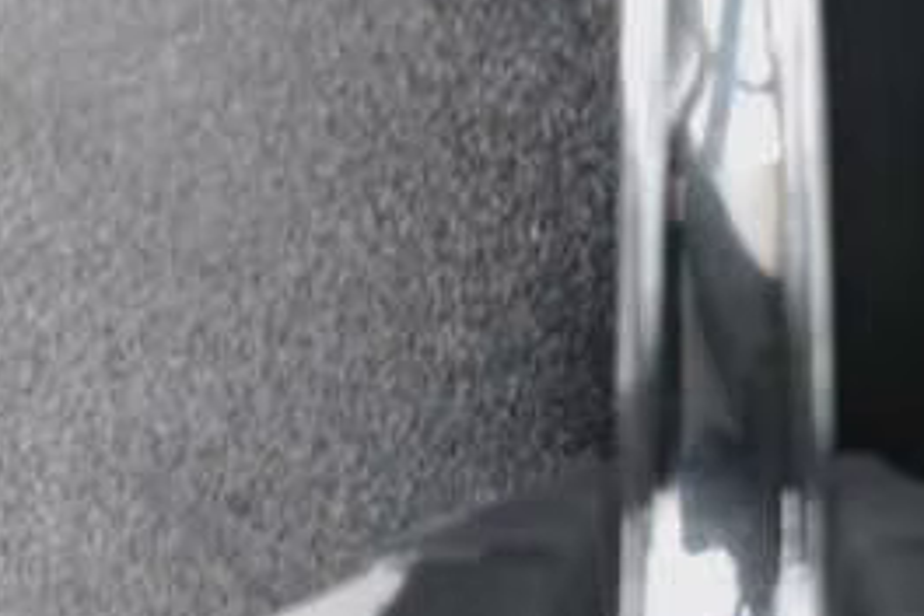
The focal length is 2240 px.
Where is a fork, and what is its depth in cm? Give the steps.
Pixel: (719, 288)
Edge pixels: (621, 215), (827, 215)
Apparent size = 827 - 621 = 206 px
True size ~ 1.4 cm
Depth = focal length * true size / apparent size = 2240 * 1.4 / 206 = 15.2 cm
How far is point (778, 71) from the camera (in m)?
0.14
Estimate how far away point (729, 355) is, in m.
0.14
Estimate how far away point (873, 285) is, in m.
0.16
